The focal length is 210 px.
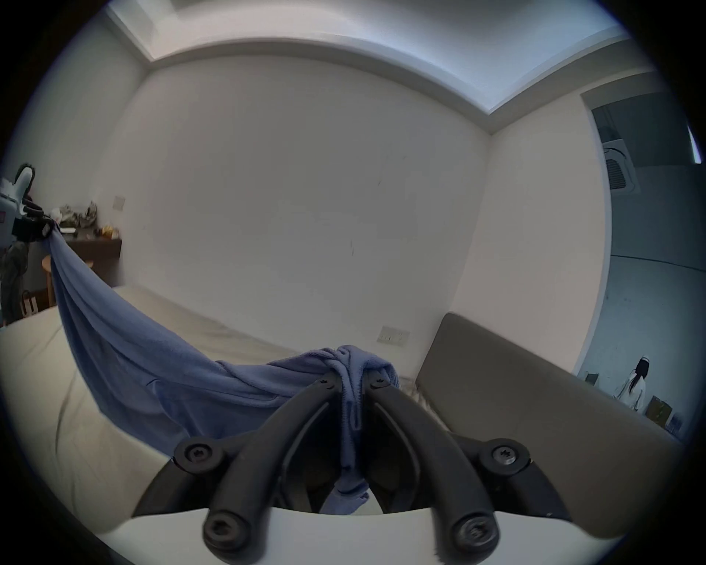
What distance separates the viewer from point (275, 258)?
40.38 inches

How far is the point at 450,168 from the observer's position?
1067 millimetres

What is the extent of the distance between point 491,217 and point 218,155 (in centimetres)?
163.7

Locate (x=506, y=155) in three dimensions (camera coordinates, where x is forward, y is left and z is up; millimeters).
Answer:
(918, -966, 807)

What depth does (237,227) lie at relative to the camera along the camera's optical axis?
38.43 inches

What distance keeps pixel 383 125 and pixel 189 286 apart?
1.480m

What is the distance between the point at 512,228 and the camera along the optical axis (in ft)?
2.742

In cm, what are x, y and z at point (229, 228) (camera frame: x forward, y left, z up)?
(97.1, 66.3, 28.9)

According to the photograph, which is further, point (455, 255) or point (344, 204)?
point (455, 255)

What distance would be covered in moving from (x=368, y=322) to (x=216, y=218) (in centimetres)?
103.0

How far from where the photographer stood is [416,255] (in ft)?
3.644

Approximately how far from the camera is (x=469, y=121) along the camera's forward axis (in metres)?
1.033

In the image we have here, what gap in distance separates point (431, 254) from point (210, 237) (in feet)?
4.078

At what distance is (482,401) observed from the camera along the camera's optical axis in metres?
0.647

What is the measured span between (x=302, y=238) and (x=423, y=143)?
918mm

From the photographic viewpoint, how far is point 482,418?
23.81 inches

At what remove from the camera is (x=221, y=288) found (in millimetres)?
1008

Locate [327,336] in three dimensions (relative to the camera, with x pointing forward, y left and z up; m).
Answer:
(1.115, 0.141, -0.296)

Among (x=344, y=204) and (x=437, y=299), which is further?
(x=437, y=299)

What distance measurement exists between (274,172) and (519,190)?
1314 mm

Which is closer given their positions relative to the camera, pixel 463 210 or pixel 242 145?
pixel 242 145
